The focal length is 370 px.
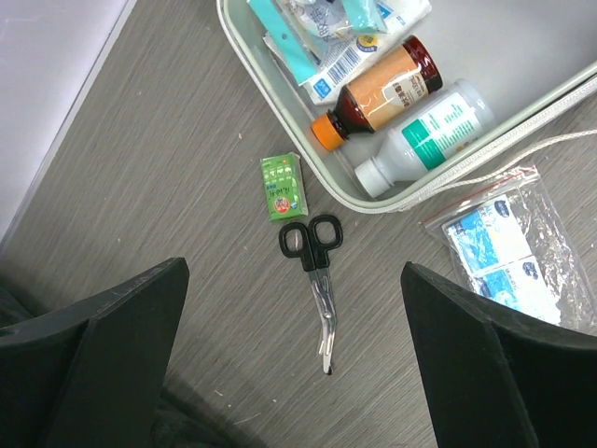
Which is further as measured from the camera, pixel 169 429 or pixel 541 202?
pixel 169 429

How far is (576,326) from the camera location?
0.865 ft

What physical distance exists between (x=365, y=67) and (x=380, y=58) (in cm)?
1.4

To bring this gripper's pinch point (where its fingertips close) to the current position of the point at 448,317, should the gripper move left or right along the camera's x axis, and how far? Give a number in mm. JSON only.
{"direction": "right", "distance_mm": 45}

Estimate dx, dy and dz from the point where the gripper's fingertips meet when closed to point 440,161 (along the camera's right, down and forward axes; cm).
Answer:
(10.4, -6.3, 11.0)

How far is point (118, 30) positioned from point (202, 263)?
0.968 feet

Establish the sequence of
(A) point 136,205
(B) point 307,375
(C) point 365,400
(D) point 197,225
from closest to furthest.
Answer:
(C) point 365,400, (B) point 307,375, (D) point 197,225, (A) point 136,205

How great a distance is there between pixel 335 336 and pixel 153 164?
0.895ft

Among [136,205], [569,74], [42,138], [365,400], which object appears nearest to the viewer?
[569,74]

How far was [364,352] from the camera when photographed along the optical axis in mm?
328

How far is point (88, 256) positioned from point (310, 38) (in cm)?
37.4

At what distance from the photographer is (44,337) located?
6.9cm

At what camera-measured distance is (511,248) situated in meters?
0.27

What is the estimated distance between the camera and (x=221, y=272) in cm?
38.3

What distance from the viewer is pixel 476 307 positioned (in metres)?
0.10

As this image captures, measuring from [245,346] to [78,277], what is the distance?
0.835 ft

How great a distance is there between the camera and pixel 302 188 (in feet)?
1.10

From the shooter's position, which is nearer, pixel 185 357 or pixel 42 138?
pixel 185 357

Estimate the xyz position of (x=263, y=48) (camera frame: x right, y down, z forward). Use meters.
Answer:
(-0.031, -0.156, 0.320)

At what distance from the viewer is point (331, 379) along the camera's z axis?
13.42 inches

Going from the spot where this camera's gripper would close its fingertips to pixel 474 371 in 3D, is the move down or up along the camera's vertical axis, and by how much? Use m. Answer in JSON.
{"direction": "down", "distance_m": 0.019}

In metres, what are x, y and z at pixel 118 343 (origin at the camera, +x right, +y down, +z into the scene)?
(-0.046, 0.030, 0.093)

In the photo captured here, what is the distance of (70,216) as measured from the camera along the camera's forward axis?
47.0cm

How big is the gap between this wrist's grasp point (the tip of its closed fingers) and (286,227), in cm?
20.0

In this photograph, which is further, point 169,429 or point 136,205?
point 136,205

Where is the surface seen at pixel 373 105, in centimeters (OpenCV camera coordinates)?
(5.5, -8.8, 26.9)

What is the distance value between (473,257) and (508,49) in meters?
0.16
